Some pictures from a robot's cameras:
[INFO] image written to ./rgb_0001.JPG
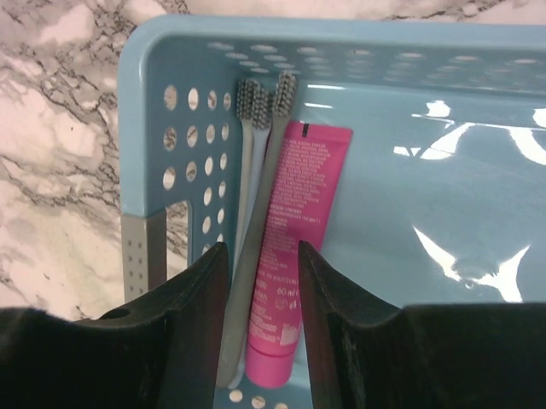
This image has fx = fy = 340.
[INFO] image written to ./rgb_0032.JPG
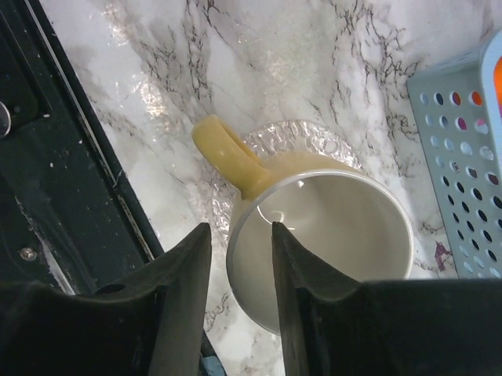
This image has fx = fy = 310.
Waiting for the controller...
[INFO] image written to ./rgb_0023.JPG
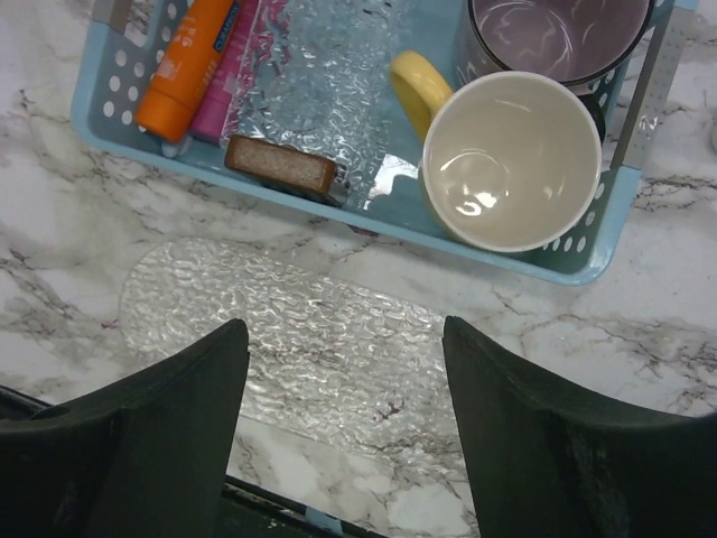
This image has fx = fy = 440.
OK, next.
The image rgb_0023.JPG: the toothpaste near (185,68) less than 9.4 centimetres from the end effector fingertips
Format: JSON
{"value": false}

